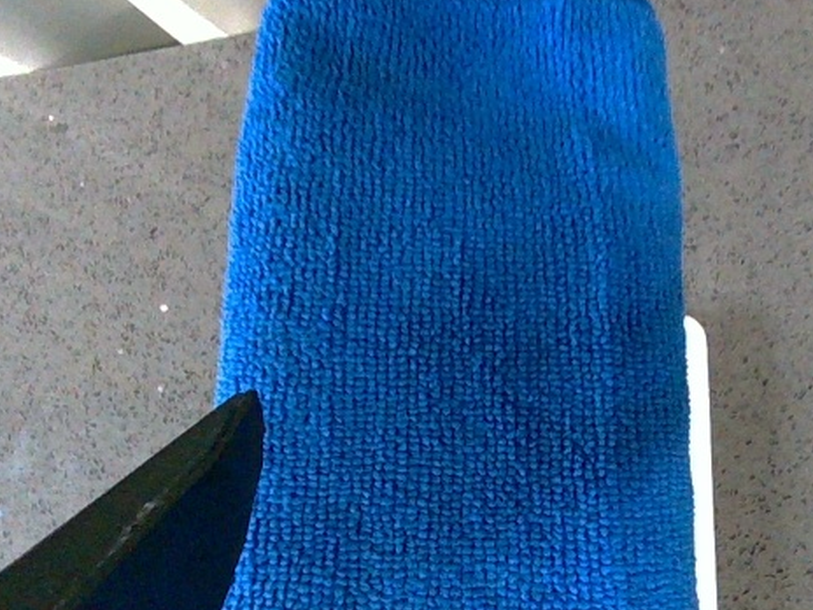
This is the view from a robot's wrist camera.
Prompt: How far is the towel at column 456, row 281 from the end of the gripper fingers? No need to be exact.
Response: 0.04 m

